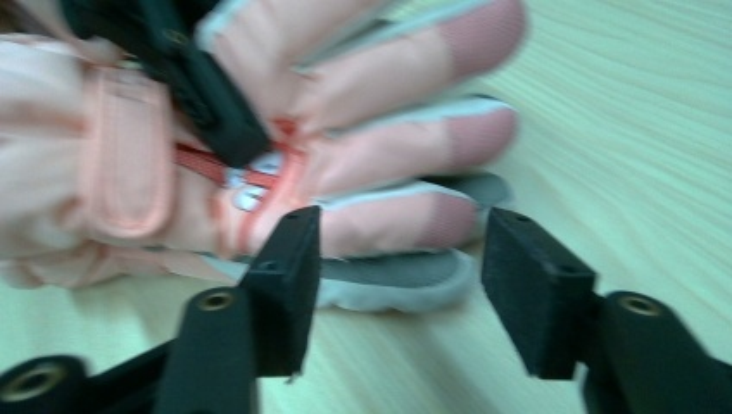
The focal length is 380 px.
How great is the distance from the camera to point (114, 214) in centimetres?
13.4

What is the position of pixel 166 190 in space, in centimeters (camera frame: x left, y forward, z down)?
(7.4, 13.8, -0.6)

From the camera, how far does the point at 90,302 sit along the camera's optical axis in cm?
17.0

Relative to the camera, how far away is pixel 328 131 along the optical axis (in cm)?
14.1

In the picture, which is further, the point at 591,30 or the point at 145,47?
the point at 591,30

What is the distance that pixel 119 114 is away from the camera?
134mm

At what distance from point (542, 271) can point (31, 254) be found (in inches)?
6.86

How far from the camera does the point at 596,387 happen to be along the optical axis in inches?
2.54

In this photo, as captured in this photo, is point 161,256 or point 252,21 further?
point 161,256

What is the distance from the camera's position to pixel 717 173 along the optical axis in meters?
0.168

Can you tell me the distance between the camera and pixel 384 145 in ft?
0.433

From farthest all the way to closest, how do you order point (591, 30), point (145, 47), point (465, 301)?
point (591, 30) > point (465, 301) > point (145, 47)

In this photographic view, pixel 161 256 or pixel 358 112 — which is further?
pixel 161 256

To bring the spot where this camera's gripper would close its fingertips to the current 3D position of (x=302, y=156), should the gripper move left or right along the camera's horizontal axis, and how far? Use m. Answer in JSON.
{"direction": "left", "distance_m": 0.033}

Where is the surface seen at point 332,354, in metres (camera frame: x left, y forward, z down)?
(0.013, 0.146, 0.058)

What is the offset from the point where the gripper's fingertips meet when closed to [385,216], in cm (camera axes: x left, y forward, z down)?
(0.2, 2.1, -0.3)

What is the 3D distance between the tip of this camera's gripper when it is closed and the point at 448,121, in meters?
0.044

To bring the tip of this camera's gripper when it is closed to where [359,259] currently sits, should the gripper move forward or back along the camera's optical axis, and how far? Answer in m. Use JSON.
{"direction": "forward", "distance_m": 0.040}

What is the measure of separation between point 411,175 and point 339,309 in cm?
6.3

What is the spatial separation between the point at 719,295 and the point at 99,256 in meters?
0.250

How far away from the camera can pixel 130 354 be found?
0.154m

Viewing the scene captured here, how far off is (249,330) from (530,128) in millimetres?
181

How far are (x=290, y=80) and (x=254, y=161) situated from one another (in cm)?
3.4

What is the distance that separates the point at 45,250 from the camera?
0.463 feet

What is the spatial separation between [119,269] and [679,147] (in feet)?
0.881

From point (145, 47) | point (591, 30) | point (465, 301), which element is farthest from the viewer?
point (591, 30)

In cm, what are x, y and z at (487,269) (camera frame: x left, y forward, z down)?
(-3.2, 9.9, 1.7)
